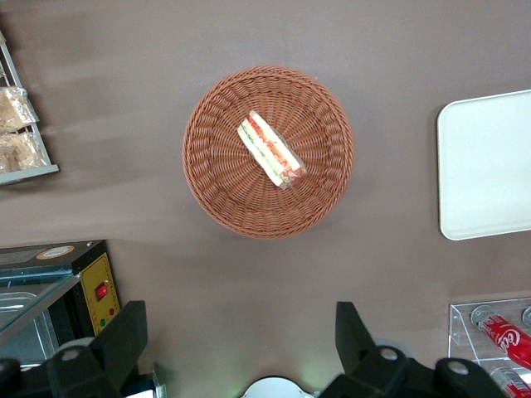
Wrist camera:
[request] How wide is the basket seen at (231, 186), so I know how far to open the claw?
a: 8.5 centimetres
b: 28.9 centimetres
c: 53.3 centimetres
d: 15.7 centimetres
[reply] b
